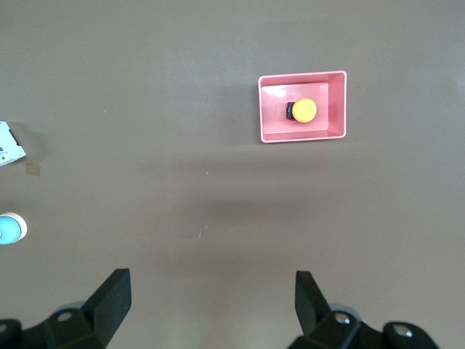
Question: Is the width of the yellow button seen at (304,109) shorter than 2.2 centimeters? Write 1 for yes and 0 for no.
Answer: 0

Question: Would the pink tray seen at (325,87) have to shift to the right or to the left to be centred horizontally in the shot?
Answer: Left.

Question: Relative to the pink tray seen at (325,87), where is the yellow button seen at (304,109) along the camera's left/right, up/down and forward/back axes? Give it in centimeters.
Answer: Left: 5.7 centimeters; down: 5.8 centimeters; back: 6.9 centimeters.

